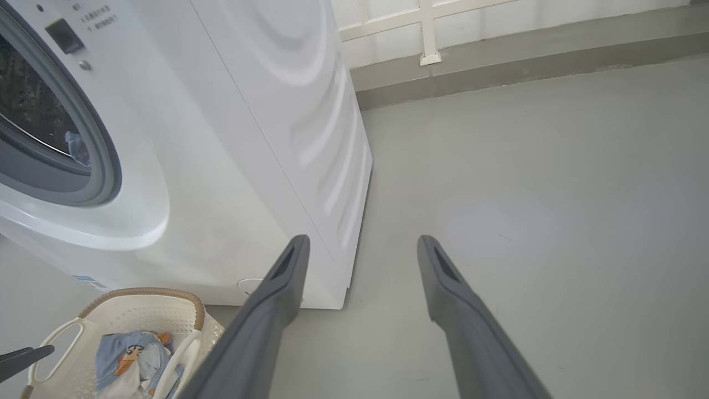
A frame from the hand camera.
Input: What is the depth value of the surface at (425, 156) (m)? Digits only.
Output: 0.704
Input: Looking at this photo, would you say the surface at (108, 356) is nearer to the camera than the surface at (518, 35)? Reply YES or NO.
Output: YES.
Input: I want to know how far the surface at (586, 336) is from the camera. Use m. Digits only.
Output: 0.341
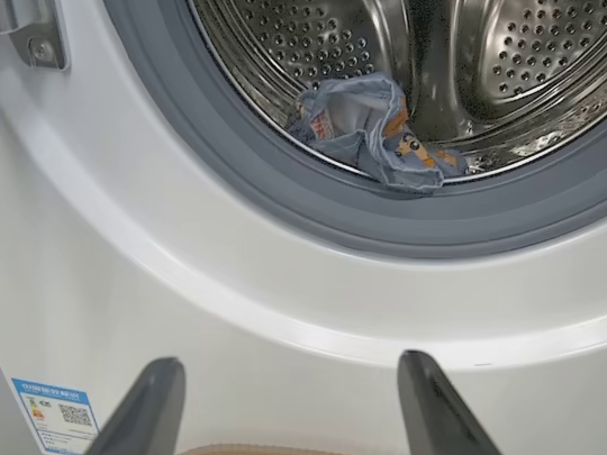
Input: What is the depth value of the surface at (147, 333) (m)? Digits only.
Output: 0.383
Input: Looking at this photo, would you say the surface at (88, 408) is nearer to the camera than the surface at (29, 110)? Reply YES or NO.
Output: NO.
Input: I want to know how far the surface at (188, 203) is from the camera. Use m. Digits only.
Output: 0.340
